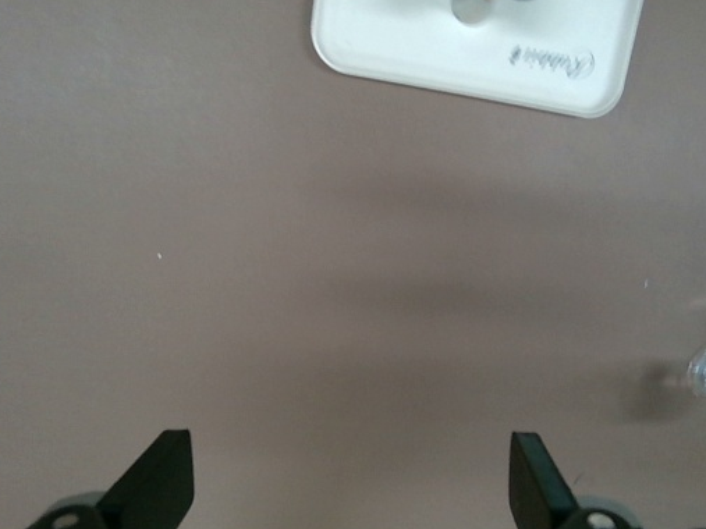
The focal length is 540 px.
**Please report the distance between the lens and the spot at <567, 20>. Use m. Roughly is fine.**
around 0.50 m

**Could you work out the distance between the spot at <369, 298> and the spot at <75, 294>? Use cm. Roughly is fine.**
around 28 cm

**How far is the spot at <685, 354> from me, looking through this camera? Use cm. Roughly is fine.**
around 61 cm

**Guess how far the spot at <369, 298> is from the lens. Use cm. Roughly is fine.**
around 55 cm

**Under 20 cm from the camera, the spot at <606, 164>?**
no

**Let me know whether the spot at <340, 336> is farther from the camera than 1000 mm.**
no

